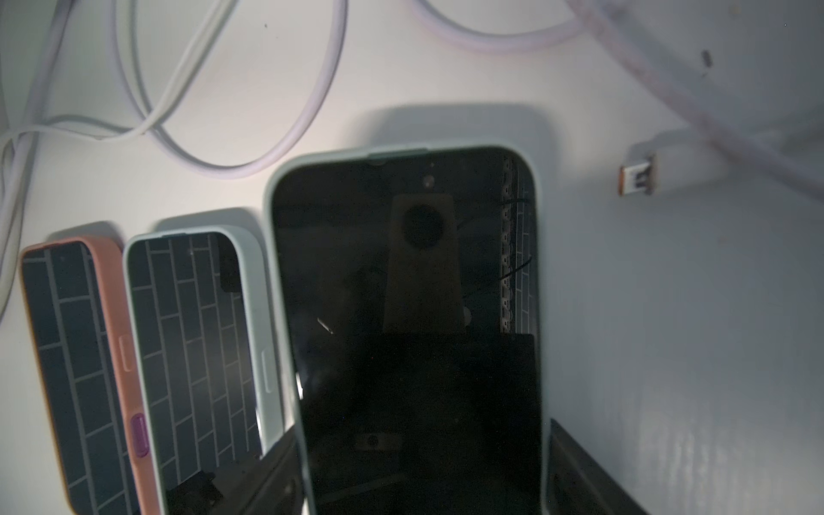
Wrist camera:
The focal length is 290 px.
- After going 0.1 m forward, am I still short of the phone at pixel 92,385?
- no
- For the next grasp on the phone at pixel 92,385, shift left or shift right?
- left
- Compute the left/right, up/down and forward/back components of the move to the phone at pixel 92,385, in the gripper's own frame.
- left: 0.169 m; down: 0.030 m; forward: 0.044 m
